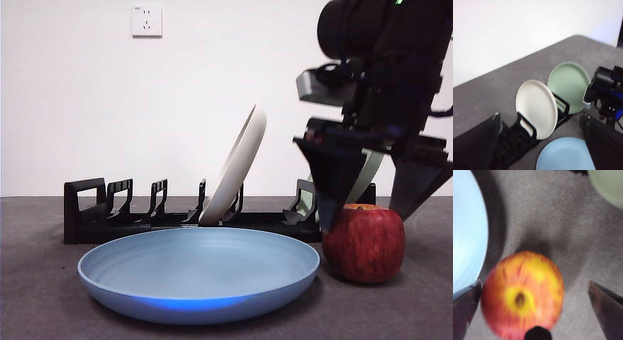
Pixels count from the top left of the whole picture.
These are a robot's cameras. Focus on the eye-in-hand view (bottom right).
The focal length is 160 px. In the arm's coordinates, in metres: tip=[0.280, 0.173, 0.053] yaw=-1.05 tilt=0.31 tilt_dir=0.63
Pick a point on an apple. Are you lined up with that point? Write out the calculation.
Apple: at (522, 294)
Spot straight below the gripper: (535, 285)
Gap right in the image ≈ -0.008 m
Gap up in the image ≈ -0.002 m
Image right, in the arm's axes = (cos(yaw), sin(yaw)) = (cos(-1.05), sin(-1.05)) = (0.498, -0.867)
Image up, in the arm's axes = (-sin(yaw), cos(yaw)) = (0.867, 0.498)
Move = gap right * image right + gap up * image up = -0.008 * (0.498, -0.867) + (-0.002) * (0.867, 0.498) = (-0.006, 0.006) m
New position = tip + move = (0.280, 0.173) + (-0.006, 0.006) = (0.274, 0.179) m
Distance to move = sqrt((-0.006)^2 + 0.006^2) = 0.008 m
Lined up (within 0.02 m)? 0.008 < 0.02, so yes
